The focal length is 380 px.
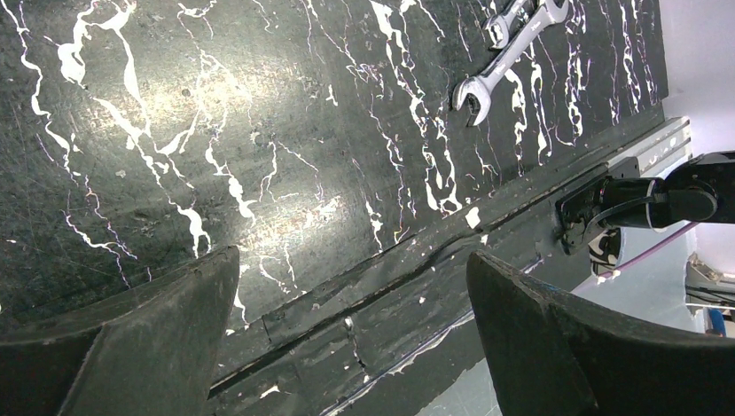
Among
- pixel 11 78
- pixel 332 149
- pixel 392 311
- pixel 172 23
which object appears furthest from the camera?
pixel 392 311

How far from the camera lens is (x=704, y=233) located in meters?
0.678

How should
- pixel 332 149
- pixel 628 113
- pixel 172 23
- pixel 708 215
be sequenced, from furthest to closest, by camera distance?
pixel 628 113
pixel 708 215
pixel 332 149
pixel 172 23

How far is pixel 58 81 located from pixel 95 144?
0.036 metres

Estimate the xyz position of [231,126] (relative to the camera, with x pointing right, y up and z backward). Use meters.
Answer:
(-0.090, 0.054, -0.252)

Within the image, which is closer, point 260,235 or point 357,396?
point 260,235

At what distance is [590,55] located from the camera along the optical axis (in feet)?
1.604

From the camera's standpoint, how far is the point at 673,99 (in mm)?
646

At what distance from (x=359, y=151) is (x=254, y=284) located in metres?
0.129

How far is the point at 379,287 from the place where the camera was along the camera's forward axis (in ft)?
1.091

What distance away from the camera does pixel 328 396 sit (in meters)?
0.301

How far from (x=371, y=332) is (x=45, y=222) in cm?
23.8

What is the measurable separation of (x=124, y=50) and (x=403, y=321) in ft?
0.944

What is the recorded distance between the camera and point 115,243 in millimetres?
218

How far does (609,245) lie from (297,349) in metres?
0.455

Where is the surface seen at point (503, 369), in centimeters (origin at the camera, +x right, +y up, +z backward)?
(4.1, -4.8, -11.5)

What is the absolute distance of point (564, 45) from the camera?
45.7 centimetres

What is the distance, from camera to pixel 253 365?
0.274 m

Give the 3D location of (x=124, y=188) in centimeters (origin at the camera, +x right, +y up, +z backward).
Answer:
(-14.3, 1.1, -22.0)

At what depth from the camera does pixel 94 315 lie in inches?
3.16

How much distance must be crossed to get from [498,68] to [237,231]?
0.296 m

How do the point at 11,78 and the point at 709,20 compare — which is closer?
the point at 11,78

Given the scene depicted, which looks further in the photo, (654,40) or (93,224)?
(654,40)
